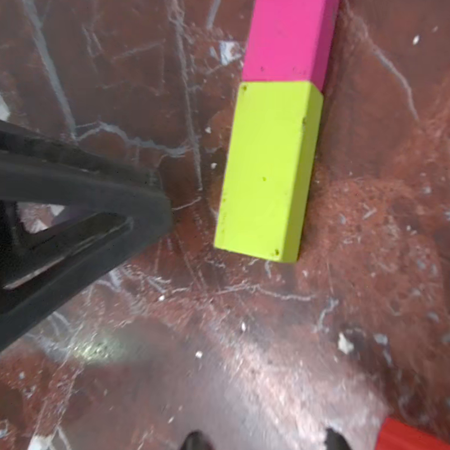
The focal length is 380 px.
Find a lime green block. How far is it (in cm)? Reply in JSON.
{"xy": [276, 114], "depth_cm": 13.5}
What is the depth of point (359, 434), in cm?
12.9
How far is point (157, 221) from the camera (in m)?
0.140
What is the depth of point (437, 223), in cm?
12.2
